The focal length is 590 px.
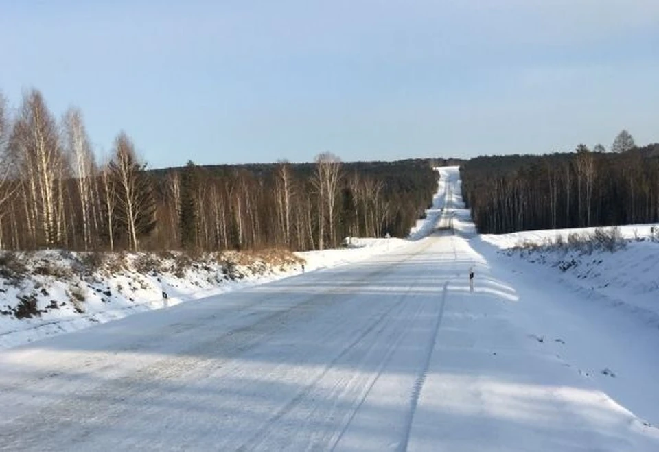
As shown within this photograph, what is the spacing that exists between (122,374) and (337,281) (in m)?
15.2

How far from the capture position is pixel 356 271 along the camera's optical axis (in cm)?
2892

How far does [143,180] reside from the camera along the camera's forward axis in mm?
49719

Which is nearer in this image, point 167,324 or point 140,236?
point 167,324

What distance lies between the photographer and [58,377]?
7824 mm

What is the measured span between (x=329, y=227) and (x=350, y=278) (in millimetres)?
50407

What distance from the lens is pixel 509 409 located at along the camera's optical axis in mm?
6258

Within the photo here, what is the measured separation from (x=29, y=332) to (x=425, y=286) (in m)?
12.6

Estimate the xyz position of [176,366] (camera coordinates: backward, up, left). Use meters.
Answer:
(-8.31, -1.99, 2.16)

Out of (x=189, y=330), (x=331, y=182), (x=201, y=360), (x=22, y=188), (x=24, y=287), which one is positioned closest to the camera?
(x=201, y=360)

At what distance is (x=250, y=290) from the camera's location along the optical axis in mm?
20234

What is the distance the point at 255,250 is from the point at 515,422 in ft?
92.0

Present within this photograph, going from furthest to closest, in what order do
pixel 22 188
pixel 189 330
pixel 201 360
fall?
pixel 22 188 > pixel 189 330 > pixel 201 360

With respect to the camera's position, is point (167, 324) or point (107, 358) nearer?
point (107, 358)

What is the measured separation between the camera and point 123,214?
49.1 meters

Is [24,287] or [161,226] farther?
[161,226]

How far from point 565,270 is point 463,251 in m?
27.9

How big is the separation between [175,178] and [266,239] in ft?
44.2

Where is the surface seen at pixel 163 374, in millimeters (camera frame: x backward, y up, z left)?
(-7891, -1994, 2229)

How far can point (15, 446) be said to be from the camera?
5.21 m

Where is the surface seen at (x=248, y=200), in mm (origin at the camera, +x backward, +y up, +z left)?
(-78875, 3414, 10843)

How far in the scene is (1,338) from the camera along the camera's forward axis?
11.1m

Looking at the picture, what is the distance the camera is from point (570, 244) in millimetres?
26156
